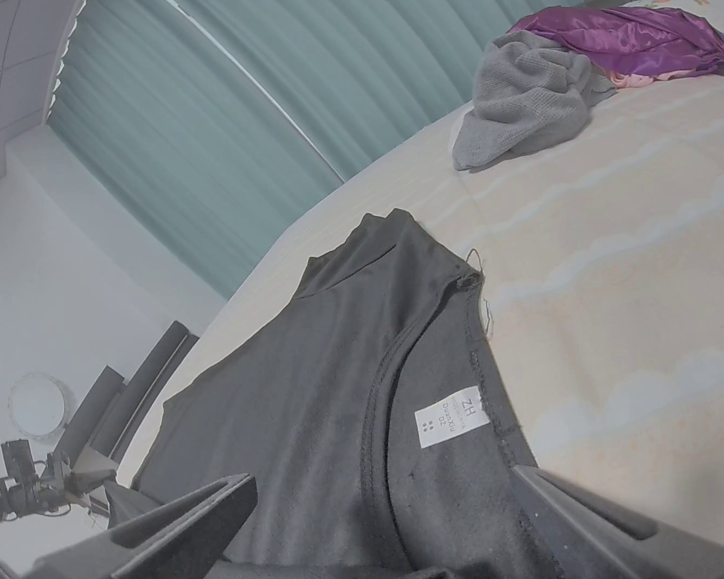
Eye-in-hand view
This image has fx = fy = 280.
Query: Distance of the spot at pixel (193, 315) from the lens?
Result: It's 229.7 centimeters away.
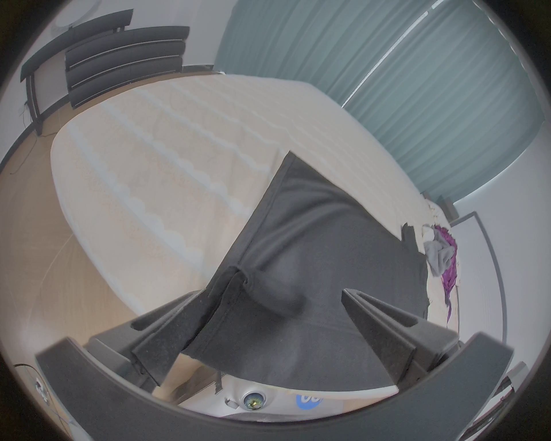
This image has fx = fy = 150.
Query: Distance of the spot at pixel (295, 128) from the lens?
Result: It's 33.9 centimeters away.
